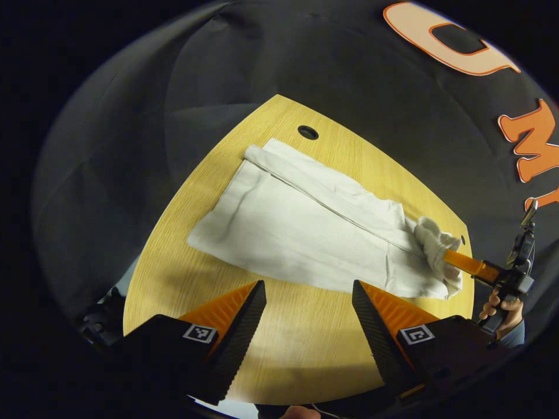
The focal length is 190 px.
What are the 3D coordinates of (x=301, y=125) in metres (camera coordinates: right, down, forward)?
(0.051, -0.249, 0.442)

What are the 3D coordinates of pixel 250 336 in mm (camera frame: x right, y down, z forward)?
(-23, 93, 95)

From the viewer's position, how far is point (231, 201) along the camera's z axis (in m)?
0.26

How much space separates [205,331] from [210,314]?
2.5 centimetres

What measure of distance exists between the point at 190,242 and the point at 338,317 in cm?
23.9

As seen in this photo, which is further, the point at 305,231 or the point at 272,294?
the point at 305,231

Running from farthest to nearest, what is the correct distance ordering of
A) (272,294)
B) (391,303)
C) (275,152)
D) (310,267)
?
(275,152), (310,267), (272,294), (391,303)

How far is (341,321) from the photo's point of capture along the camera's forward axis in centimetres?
22.4

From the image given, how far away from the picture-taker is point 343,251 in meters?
0.29

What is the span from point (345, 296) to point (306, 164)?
0.28m

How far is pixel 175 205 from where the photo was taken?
232mm

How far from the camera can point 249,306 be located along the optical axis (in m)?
0.10

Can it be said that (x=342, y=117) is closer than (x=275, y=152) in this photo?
No

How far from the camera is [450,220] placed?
22.40 inches

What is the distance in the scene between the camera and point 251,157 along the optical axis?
296 mm

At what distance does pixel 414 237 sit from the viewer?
1.215ft

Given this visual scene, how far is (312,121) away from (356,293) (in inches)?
19.86

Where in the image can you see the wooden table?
(297,355)
